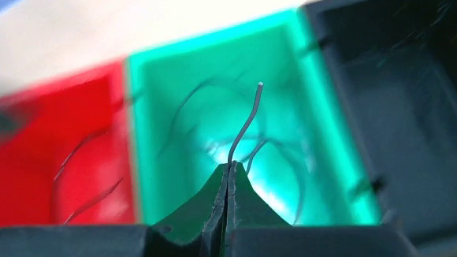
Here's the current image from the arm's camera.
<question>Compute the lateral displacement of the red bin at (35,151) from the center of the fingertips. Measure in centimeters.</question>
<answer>Left 16.9 centimeters</answer>
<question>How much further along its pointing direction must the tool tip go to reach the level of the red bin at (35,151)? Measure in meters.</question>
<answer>0.073 meters</answer>
